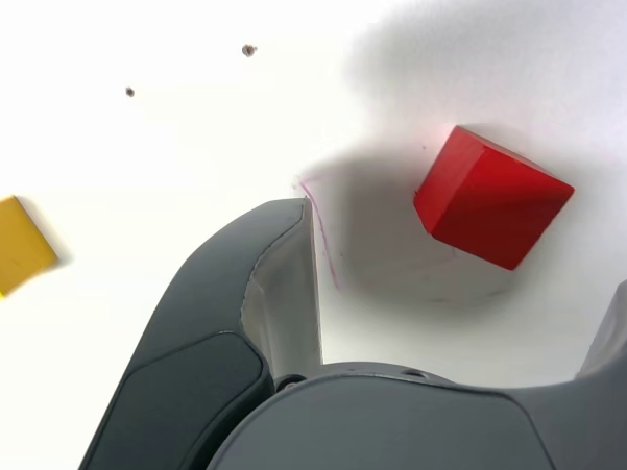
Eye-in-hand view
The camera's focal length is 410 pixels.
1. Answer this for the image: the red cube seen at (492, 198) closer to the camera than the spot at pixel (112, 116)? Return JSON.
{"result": true}
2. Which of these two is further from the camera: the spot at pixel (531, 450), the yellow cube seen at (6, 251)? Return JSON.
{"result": "yellow cube seen at (6, 251)"}
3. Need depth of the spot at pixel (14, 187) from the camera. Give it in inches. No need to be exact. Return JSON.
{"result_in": 8}
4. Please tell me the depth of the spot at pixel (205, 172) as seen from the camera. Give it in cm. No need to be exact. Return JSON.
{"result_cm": 19}
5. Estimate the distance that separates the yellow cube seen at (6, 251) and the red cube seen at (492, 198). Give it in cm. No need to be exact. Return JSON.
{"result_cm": 22}
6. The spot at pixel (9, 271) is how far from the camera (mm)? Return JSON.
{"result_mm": 191}
